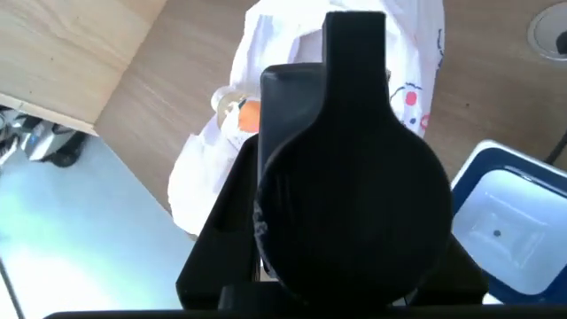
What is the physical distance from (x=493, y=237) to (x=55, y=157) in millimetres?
2231

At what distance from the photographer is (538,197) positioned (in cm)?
18.5

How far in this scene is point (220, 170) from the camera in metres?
0.319

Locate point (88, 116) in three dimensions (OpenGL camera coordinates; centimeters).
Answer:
(-37.3, 7.9, -55.0)

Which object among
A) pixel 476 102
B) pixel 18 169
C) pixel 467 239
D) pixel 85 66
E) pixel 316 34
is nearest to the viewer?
pixel 467 239

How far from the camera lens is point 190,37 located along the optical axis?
0.493 metres

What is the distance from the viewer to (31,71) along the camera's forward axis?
0.458 m

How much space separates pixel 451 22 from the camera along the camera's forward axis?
304 millimetres

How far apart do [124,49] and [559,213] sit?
636mm

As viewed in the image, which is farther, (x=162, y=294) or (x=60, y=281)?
(x=60, y=281)

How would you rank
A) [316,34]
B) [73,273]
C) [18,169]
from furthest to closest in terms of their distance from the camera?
[18,169], [73,273], [316,34]

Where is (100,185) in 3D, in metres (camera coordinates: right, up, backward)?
(-1.073, -0.165, -1.689)

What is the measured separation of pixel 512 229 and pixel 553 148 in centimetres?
10.2

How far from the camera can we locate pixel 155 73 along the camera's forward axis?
0.509 metres

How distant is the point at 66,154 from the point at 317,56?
2.013m

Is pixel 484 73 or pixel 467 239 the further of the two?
pixel 484 73

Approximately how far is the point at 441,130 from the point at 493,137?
0.042 meters

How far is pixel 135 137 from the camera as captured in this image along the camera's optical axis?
0.486m

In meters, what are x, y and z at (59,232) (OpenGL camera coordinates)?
(-1.353, -0.456, -1.735)

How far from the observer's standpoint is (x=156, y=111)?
1.573ft

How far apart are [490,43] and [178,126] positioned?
1.326ft

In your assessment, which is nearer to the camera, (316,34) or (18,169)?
(316,34)

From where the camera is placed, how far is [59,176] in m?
1.897
